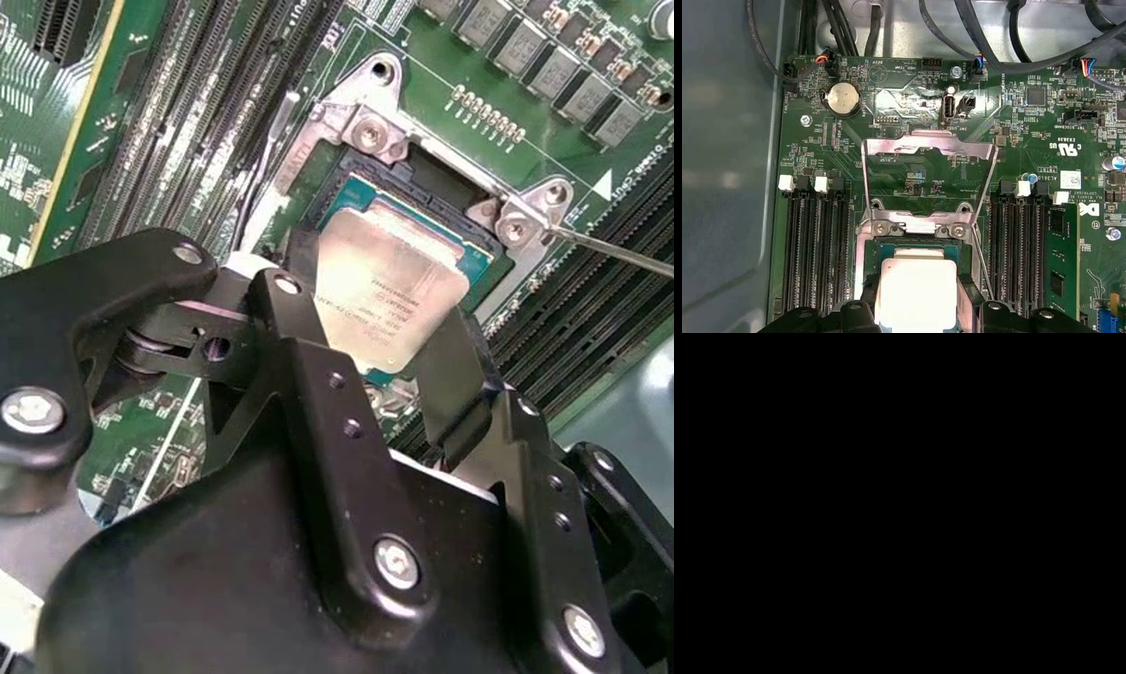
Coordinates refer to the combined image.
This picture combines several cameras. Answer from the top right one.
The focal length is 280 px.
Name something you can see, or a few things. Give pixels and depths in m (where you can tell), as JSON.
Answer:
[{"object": "green stick", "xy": [1061, 264], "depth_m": 0.148}, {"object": "hinged load plate", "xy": [924, 149]}, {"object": "cpu", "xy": [916, 290], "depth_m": 0.149}]

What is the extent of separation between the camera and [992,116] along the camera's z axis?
6.90 inches

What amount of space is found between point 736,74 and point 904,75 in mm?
95

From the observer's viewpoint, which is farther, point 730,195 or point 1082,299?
point 1082,299

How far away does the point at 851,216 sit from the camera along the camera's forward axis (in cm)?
17.0

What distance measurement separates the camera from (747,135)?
0.470 feet

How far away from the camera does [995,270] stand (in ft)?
0.544

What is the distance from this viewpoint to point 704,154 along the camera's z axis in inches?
4.43

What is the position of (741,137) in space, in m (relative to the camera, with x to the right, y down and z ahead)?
(-0.081, -0.016, 0.138)

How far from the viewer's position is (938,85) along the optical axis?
17.7 cm

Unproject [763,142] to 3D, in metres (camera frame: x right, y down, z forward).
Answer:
(-0.081, -0.016, 0.160)

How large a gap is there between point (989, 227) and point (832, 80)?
0.443 feet

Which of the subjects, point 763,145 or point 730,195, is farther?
point 763,145

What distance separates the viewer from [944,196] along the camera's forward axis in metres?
0.171

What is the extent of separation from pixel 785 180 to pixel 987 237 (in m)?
0.123

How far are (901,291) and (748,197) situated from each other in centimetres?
9.7

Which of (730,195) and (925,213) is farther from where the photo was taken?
(925,213)

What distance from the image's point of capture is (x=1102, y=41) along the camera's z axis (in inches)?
6.45
